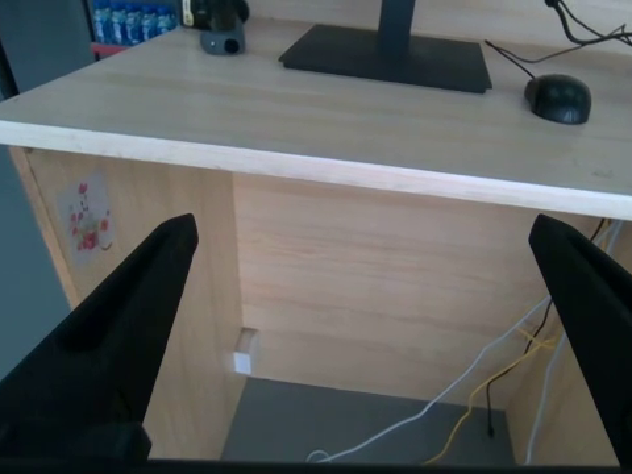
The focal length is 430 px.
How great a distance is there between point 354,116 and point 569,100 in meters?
0.198

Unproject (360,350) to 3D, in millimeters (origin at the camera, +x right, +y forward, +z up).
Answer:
(109, 1056, -285)

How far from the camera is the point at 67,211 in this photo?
42.6 cm

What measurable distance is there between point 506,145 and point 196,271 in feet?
1.749

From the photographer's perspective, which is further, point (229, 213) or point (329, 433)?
point (329, 433)

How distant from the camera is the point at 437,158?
30.4 cm

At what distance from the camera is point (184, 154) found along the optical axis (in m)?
0.313

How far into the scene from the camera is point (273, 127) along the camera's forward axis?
332 mm

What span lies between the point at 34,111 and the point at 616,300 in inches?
15.71

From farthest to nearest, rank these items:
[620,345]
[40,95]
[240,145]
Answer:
[40,95] → [240,145] → [620,345]

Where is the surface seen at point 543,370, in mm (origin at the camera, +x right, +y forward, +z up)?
(507, 924, -299)

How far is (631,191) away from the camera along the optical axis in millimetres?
279

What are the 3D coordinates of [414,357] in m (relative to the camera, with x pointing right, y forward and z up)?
(0.242, 1.040, -0.298)

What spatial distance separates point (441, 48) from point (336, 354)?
775 millimetres

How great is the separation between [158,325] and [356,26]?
0.613 metres

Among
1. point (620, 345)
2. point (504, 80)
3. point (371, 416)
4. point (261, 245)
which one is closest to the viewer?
point (620, 345)

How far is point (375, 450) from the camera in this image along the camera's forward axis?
1.024 m

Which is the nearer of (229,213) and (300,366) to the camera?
(229,213)

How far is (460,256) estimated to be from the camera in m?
0.845

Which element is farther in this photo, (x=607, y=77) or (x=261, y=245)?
(x=261, y=245)

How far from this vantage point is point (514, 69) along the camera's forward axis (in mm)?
497

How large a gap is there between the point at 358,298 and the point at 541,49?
58.6 cm

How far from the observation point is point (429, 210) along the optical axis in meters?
0.794
